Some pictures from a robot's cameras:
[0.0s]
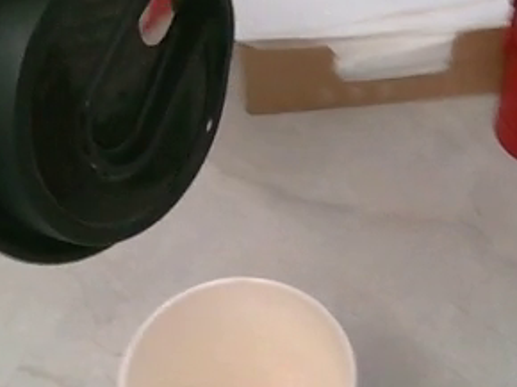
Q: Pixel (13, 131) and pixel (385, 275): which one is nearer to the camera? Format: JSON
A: {"value": "pixel (13, 131)"}
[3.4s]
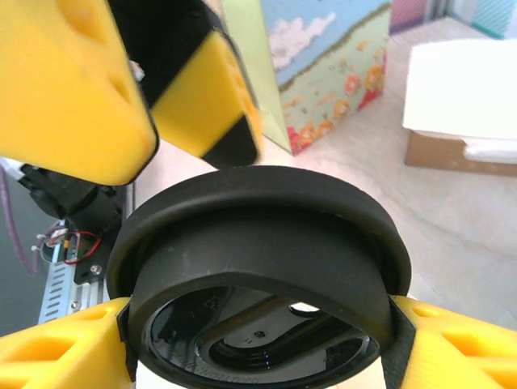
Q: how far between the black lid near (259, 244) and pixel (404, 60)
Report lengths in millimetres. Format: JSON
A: {"value_mm": 665}
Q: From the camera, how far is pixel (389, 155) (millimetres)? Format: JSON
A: {"value_mm": 460}
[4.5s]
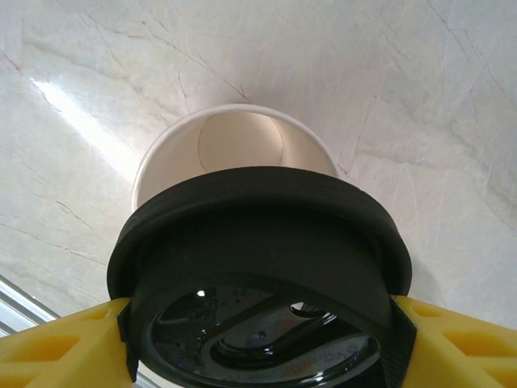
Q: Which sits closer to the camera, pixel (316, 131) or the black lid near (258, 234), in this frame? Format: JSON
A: {"value": "black lid near (258, 234)"}
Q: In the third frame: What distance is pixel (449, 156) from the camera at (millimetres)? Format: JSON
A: {"value_mm": 240}
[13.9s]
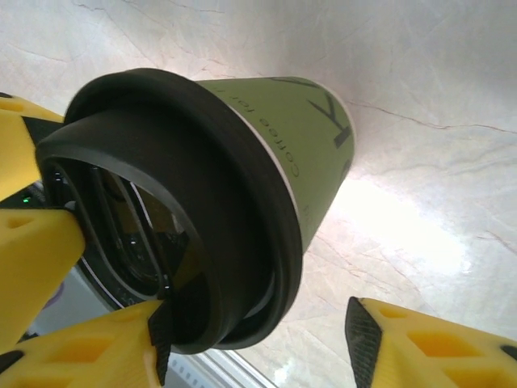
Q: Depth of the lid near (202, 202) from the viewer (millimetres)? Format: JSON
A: {"value_mm": 66}
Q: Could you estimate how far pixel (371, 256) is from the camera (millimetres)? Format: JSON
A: {"value_mm": 186}
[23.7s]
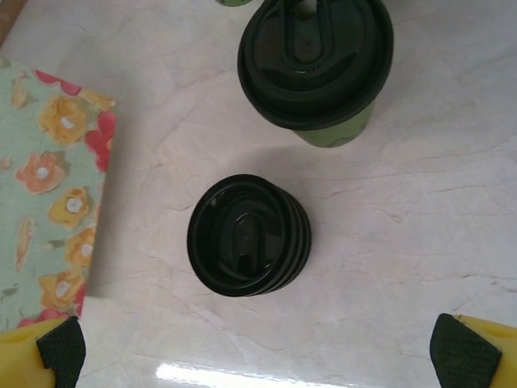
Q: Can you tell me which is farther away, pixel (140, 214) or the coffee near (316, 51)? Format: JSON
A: {"value": "pixel (140, 214)"}
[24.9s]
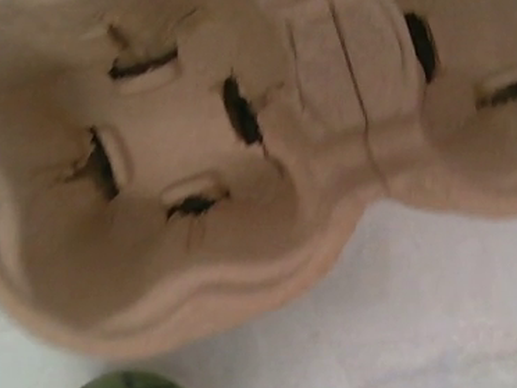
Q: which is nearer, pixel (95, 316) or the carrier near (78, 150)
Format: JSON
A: {"value": "pixel (95, 316)"}
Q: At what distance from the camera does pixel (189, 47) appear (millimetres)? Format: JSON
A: {"value_mm": 176}
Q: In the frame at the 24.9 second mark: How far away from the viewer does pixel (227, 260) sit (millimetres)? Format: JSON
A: {"value_mm": 144}
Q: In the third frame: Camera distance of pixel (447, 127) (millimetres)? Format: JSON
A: {"value_mm": 231}
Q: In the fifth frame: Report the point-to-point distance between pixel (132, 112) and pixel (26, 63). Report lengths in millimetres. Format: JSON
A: {"value_mm": 183}
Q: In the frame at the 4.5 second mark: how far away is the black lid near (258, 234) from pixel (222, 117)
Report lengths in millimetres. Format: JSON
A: {"value_mm": 170}
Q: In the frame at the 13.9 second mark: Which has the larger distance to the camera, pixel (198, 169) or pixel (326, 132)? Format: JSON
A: {"value": "pixel (326, 132)"}
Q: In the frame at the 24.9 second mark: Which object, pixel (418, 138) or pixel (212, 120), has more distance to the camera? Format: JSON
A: {"value": "pixel (212, 120)"}
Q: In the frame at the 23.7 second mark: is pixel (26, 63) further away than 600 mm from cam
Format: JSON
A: {"value": false}
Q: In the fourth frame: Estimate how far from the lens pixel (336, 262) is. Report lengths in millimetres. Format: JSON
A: {"value_mm": 201}
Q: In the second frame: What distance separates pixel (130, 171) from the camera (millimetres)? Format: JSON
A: {"value_mm": 70}
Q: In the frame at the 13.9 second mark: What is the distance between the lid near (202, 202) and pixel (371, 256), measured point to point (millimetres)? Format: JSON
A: {"value_mm": 148}
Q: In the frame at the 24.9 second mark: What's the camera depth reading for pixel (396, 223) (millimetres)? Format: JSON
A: {"value_mm": 239}
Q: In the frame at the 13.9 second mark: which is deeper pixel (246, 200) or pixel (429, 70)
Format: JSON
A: {"value": "pixel (429, 70)"}
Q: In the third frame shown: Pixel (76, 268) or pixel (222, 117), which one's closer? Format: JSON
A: {"value": "pixel (222, 117)"}
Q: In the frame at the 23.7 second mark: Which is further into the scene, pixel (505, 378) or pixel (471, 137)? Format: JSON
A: {"value": "pixel (471, 137)"}
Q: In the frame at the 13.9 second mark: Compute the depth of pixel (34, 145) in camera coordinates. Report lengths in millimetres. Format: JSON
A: {"value_mm": 145}
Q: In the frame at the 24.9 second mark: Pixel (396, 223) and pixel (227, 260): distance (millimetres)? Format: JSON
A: {"value_mm": 118}
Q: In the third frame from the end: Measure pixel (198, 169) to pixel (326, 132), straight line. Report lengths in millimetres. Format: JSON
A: {"value_mm": 65}
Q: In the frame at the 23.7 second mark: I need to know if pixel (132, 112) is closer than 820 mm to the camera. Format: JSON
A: {"value": true}
